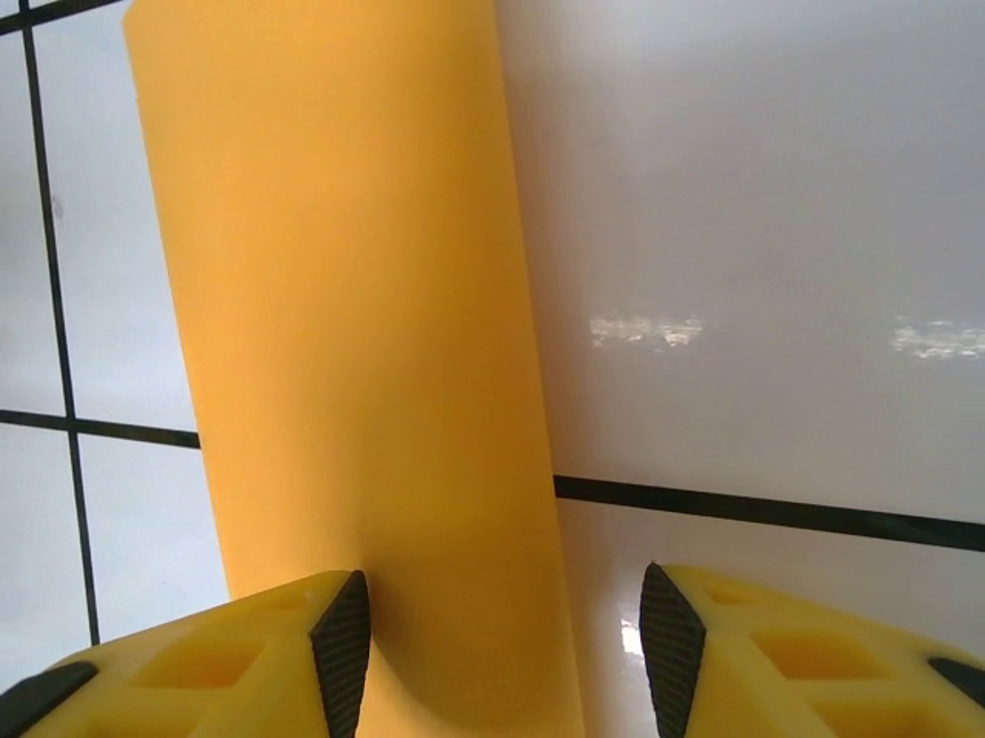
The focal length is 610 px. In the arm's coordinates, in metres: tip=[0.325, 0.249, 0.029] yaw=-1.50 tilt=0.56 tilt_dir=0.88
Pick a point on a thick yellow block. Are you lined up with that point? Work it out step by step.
Thick yellow block: pixel (425, 462)
Going straight down, the gripper lands at: (505, 599)
Gap right in the picture ≈ -0.008 m
Gap up in the picture ≈ 0.023 m
Picture right, in the arm's axes = (cos(yaw), sin(yaw)) = (cos(-1.50), sin(-1.50)) = (0.071, -0.997)
Picture up, in the arm's axes = (-sin(yaw), cos(yaw)) = (0.997, 0.071)
Move = gap right × picture right + gap up × picture up = -0.008 × (0.071, -0.997) + 0.023 × (0.997, 0.071) = (0.022, 0.010) m
Target = tip + move = (0.325, 0.249) + (0.022, 0.010) = (0.347, 0.259) m
Length of the move = √(0.022² + 0.010²) = 0.024 m
Lined up (within 0.02 m)? 0.024 ≥ 0.02, so no
